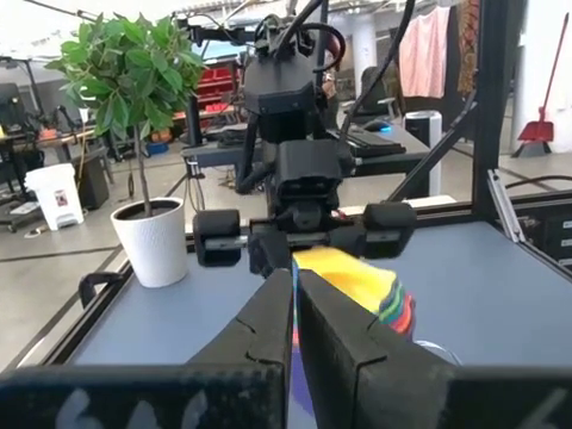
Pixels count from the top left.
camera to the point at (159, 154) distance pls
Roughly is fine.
5.56 metres
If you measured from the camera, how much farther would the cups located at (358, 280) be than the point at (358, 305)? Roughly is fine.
0.18 metres
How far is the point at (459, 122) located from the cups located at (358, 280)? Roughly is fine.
0.60 metres
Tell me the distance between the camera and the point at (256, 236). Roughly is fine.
0.33 metres
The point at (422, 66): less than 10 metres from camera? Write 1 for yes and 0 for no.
1
